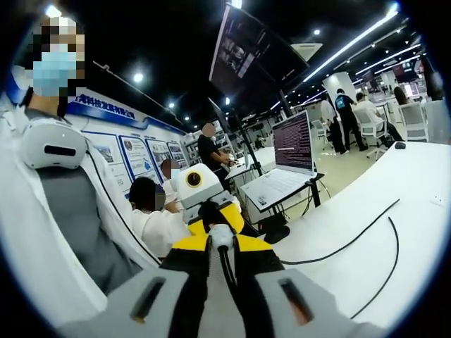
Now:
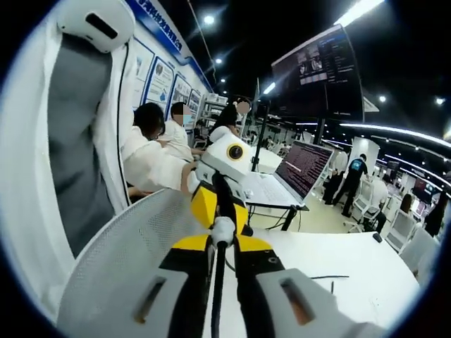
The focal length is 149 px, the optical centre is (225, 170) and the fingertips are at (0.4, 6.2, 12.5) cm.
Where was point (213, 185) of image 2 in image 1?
[199, 215]
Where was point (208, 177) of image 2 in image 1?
[195, 213]
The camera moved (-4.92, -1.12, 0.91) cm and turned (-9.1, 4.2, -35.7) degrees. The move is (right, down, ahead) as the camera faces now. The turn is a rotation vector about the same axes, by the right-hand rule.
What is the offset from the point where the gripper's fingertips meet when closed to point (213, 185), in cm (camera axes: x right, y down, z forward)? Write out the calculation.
Same point in image 1: (199, 215)
Lens distortion: too large to triangulate
Depth ≈ 19.0 cm
Right of the camera = (x − centre x) × depth ÷ focal length = (213 − 225) × 19.0 ÷ 149 = -1.5 cm
Down from the camera = (y − centre y) × depth ÷ focal length = (185 − 170) × 19.0 ÷ 149 = 1.9 cm
Offset = (right, down, depth) − fingertips = (-1.5, 1.9, 19.0) − (0.4, 6.2, 12.5) = (-1.9, -4.3, 6.5) cm
Is that point where the fingertips would close? no
